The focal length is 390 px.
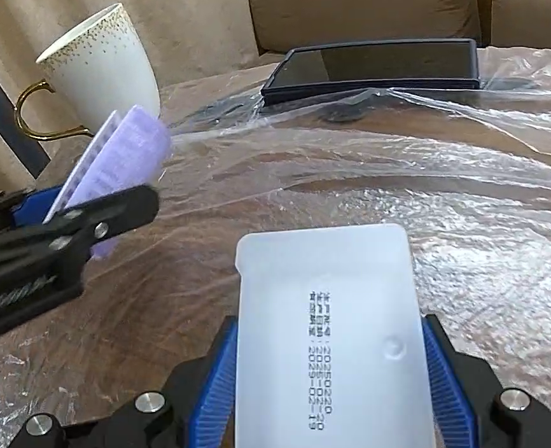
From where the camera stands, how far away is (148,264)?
229mm

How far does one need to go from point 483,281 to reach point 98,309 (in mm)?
214

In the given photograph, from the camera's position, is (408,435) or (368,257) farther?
(368,257)

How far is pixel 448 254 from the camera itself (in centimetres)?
16.4

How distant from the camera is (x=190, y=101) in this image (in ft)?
1.13

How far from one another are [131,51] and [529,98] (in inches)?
12.21

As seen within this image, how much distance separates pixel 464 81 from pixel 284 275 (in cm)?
19.7

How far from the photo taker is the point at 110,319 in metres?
0.21

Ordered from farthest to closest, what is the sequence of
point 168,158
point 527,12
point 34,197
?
point 527,12
point 168,158
point 34,197

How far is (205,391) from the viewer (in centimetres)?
8.0

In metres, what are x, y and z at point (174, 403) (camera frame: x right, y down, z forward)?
(-0.023, 0.039, 0.077)

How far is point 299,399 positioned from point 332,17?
133.7 cm

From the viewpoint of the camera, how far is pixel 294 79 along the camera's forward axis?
0.925ft

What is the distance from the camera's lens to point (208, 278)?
0.675ft

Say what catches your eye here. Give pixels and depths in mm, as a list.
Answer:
- white plastic tray [333, 363]: 88 mm

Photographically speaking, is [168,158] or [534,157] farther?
[168,158]

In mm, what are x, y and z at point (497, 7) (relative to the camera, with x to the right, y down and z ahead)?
(536, -559, 759)

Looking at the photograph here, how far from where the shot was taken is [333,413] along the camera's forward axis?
8.2 cm
